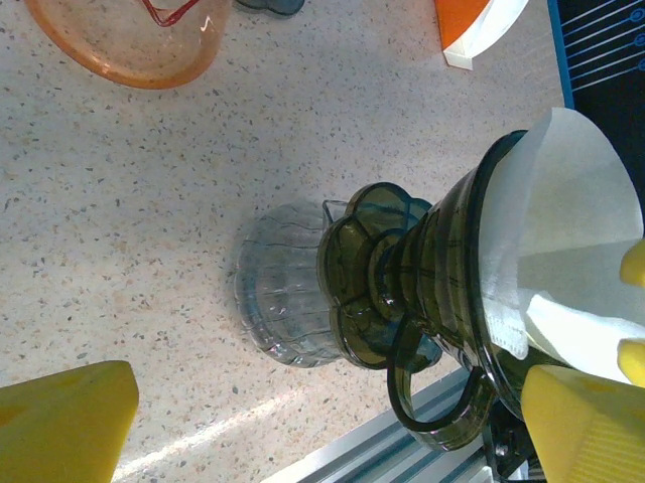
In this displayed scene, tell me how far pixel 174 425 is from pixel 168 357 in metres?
0.038

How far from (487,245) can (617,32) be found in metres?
0.709

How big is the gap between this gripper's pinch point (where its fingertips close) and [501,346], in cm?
5.1

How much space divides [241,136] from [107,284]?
0.126 m

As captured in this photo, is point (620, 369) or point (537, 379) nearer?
point (537, 379)

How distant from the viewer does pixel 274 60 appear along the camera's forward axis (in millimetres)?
288

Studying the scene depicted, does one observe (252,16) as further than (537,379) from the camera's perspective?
Yes

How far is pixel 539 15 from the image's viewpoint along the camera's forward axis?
0.581 m

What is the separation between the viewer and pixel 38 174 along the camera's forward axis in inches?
7.69

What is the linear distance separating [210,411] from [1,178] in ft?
0.542

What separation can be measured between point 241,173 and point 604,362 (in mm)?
218

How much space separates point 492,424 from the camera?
395 millimetres

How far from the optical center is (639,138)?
1.932 ft

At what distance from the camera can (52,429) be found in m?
0.067

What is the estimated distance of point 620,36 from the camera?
23.29 inches

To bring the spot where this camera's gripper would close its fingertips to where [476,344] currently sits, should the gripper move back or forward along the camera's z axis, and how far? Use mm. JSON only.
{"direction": "forward", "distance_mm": 20}

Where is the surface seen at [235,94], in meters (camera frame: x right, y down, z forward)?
(-0.059, -0.100, 0.266)

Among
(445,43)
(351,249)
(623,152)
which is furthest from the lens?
(623,152)

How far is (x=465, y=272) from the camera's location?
0.112 m

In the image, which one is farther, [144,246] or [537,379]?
[144,246]

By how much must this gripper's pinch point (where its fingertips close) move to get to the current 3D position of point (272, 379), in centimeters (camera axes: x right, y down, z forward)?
(-3.4, 5.9, 16.8)

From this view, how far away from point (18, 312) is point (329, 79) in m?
0.260

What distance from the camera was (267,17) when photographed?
0.944ft

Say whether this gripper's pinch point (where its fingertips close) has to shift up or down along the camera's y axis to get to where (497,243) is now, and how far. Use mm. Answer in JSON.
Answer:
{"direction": "up", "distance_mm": 34}

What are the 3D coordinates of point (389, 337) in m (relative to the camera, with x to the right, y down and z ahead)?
(0.031, 0.045, 0.182)

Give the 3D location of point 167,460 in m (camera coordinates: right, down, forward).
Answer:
(-0.086, 0.123, 0.217)

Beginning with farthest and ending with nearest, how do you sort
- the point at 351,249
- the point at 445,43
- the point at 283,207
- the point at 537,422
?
the point at 445,43 → the point at 283,207 → the point at 351,249 → the point at 537,422
